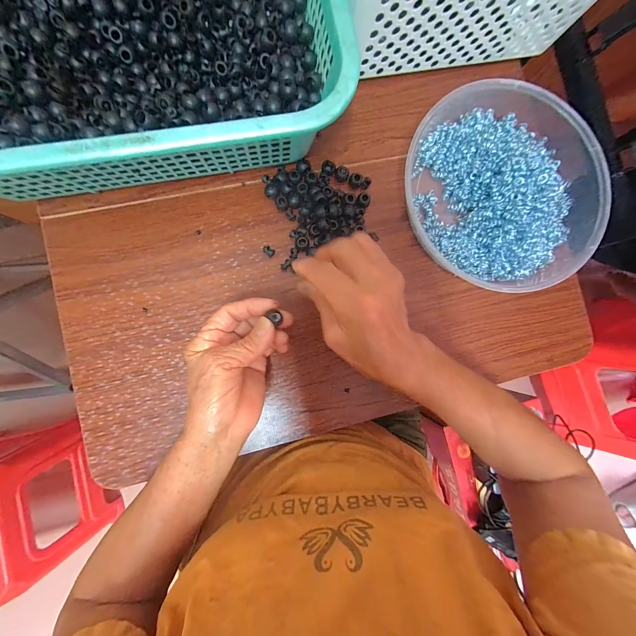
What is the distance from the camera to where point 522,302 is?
0.324 meters

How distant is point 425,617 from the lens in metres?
0.163

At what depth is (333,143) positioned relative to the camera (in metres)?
0.310

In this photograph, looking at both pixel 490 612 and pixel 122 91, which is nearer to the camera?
pixel 490 612

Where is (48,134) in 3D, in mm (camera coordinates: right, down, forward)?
(-214, -146, 217)

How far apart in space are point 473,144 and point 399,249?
0.137m

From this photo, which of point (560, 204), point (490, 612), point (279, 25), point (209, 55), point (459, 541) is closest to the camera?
point (490, 612)

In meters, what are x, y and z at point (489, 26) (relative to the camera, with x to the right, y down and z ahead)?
(0.178, -0.302, 0.283)

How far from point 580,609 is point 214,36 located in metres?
0.527

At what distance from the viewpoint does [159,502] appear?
0.718 feet

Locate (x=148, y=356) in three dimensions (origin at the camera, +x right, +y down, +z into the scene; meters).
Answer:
(-0.177, 0.040, 0.285)

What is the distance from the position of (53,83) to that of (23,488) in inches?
28.12

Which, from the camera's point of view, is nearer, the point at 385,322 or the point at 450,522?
the point at 385,322

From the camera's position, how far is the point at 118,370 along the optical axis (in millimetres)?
282

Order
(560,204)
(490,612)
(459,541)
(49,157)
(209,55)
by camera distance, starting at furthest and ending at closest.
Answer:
1. (560,204)
2. (209,55)
3. (459,541)
4. (49,157)
5. (490,612)

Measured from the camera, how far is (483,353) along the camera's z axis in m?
0.319

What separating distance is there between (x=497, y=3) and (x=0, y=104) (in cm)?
44.4

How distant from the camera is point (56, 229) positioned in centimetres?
27.8

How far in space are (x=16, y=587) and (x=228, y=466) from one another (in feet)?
2.164

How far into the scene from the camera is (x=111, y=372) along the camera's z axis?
0.921ft

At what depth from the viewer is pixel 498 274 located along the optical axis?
0.309m

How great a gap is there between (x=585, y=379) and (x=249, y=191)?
3.110 feet

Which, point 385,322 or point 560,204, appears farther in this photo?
point 560,204
